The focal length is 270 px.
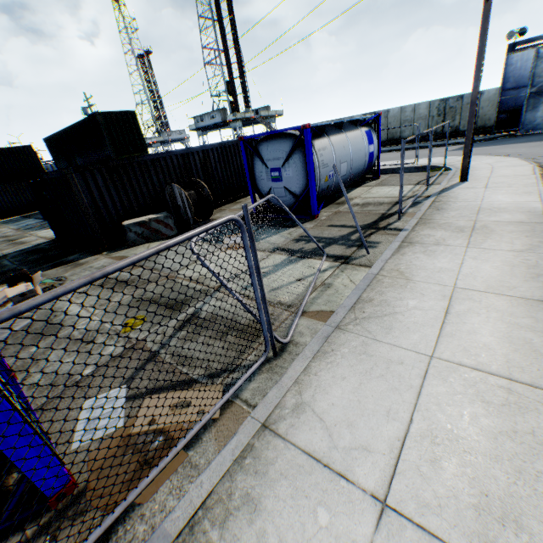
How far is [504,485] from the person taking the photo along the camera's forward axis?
2.22m

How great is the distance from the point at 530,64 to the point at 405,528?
30787 millimetres

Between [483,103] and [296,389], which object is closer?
[296,389]

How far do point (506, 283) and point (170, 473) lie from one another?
563cm

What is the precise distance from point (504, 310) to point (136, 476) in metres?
5.21

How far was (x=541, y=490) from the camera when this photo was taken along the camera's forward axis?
2.16 meters

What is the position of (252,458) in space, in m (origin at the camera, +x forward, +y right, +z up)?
(2.73, -0.19, -1.88)

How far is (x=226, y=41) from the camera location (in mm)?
43000

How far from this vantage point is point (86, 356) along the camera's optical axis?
4.67 m

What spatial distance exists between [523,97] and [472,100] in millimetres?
18219

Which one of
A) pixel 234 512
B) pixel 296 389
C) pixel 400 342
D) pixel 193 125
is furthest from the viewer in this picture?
pixel 193 125

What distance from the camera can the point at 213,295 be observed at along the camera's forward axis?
587cm

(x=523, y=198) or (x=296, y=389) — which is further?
(x=523, y=198)

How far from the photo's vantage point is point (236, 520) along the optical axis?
90.8 inches

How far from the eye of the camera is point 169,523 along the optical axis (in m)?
2.37

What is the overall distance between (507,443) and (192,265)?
23.0 ft

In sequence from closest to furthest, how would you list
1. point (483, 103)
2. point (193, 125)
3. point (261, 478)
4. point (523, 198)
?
point (261, 478) → point (523, 198) → point (483, 103) → point (193, 125)

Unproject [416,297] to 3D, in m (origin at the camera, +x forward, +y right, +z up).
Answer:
(4.66, 2.48, -0.44)

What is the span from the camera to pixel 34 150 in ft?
90.0

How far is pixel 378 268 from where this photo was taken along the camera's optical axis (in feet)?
18.9

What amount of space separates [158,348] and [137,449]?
173cm

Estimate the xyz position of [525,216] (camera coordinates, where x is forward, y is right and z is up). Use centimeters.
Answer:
(690, 646, 139)

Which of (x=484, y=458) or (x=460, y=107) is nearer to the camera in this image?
(x=484, y=458)
